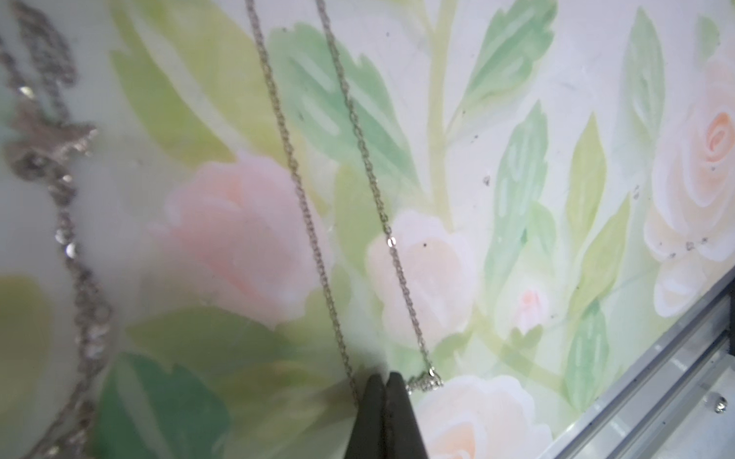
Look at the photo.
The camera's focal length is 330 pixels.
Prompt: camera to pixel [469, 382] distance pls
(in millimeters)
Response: 115 mm.

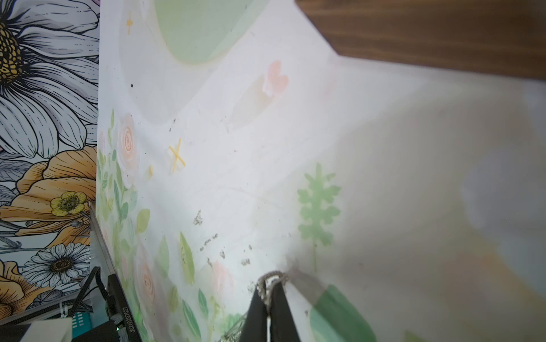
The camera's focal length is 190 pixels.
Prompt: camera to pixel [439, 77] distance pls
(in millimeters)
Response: 62 mm.

